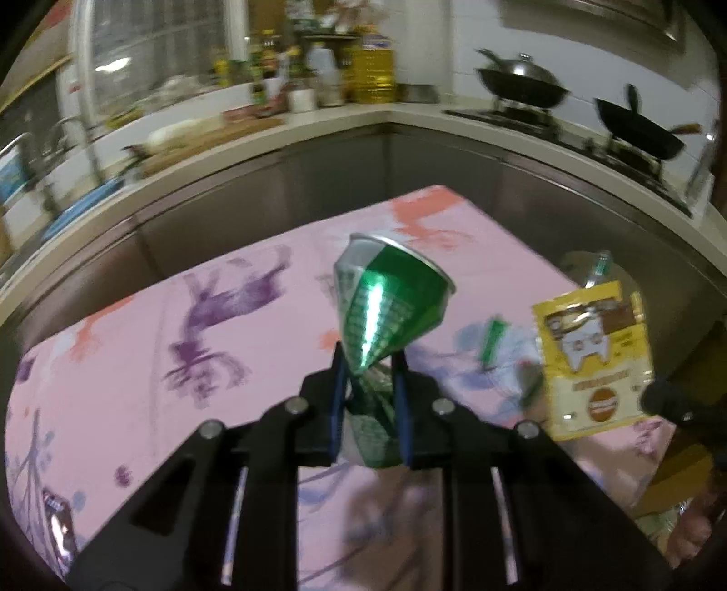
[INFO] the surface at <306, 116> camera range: 71.1 cm
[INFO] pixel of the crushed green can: <386, 305>
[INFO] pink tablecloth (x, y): <227, 364>
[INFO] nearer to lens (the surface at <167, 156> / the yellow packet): the yellow packet
